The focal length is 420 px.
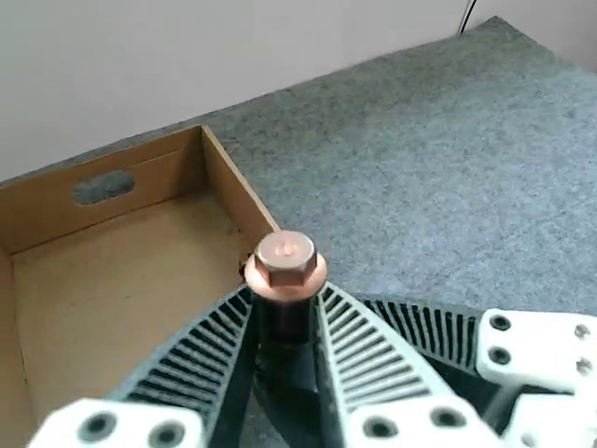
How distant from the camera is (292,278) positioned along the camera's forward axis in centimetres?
10.6

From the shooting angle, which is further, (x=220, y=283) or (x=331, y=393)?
(x=220, y=283)

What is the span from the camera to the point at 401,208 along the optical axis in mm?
363

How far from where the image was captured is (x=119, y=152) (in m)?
0.328

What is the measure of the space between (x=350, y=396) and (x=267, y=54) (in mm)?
439

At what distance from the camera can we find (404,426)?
0.222 feet

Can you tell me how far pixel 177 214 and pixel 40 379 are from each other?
0.153 meters

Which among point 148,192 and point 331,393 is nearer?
point 331,393

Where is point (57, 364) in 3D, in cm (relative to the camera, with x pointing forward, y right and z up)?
(27.3, -15.0, -9.3)

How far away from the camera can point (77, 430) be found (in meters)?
0.067

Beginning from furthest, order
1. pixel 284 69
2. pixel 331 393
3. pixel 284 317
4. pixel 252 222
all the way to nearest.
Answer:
pixel 284 69 > pixel 252 222 > pixel 284 317 > pixel 331 393

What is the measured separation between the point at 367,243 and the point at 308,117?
0.531 feet

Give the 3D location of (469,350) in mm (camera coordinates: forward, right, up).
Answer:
(118, 50, -37)

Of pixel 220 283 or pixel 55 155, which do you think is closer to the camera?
pixel 220 283

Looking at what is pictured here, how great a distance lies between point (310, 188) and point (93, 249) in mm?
182

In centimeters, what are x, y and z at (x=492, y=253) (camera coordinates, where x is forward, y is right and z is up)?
(34.1, 16.1, -2.8)

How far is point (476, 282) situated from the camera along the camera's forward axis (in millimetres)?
323

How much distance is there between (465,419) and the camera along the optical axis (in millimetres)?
69

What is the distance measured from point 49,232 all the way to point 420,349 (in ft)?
1.043

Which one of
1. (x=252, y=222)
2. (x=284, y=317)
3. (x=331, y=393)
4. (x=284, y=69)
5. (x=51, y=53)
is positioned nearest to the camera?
(x=331, y=393)

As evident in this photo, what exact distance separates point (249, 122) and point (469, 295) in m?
0.255

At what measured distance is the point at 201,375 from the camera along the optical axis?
88 millimetres

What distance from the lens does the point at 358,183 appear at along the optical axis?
0.377 m
